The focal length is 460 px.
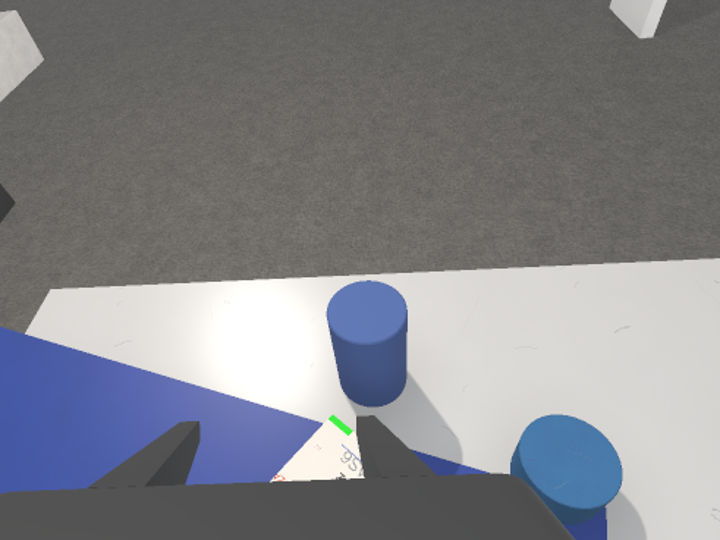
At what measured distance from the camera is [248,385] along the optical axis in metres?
0.283

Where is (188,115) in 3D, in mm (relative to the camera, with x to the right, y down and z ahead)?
(-763, -685, 2002)

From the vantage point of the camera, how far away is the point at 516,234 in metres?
1.354

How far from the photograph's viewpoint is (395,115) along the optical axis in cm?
185.1

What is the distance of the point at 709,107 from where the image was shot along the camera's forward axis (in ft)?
5.594

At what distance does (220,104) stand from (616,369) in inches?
82.08

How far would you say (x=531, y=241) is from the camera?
4.365 feet

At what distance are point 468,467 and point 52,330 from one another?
300 millimetres

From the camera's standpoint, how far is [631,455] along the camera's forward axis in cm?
24.3

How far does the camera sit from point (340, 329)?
22.6 centimetres

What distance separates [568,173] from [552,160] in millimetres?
81

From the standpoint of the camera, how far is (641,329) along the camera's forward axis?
0.294 metres

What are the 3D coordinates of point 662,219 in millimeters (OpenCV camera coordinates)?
(834, -139, 1353)
